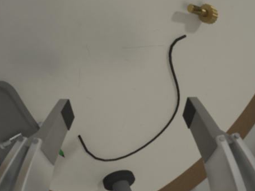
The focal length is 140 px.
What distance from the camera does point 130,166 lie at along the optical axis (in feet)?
1.07

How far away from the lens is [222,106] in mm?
365

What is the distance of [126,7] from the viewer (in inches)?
6.69

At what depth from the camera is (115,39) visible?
18.7 cm

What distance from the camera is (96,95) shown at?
8.44 inches

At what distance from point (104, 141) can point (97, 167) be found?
0.280 feet

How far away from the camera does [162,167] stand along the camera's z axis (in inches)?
15.31

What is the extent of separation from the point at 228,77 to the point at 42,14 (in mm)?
446

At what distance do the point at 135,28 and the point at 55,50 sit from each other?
0.396ft

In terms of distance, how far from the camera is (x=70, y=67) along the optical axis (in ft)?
0.60

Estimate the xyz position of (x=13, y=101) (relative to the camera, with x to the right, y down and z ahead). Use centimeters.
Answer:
(-18.1, 0.9, 16.5)

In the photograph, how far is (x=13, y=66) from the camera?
0.489 ft

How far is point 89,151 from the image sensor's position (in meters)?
0.26

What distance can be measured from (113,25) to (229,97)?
0.42 metres

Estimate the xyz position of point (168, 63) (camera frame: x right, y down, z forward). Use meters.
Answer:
(0.073, -0.058, 0.232)

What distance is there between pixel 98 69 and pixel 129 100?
0.08m

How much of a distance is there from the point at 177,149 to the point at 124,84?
10.81 inches

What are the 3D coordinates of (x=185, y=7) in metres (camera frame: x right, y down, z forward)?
(0.104, -0.157, 0.196)
